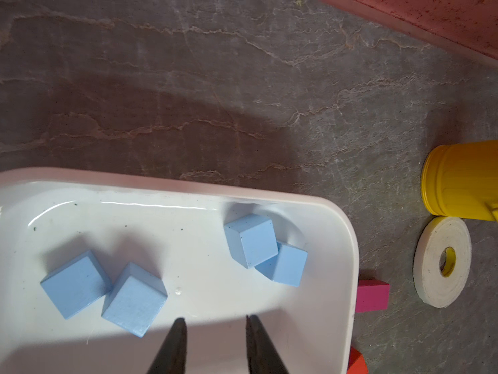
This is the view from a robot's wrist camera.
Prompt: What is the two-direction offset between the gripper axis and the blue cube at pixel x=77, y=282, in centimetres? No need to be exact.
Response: left: 9 / down: 2

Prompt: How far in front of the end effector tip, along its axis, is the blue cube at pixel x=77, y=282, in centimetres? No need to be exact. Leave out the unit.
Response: 4

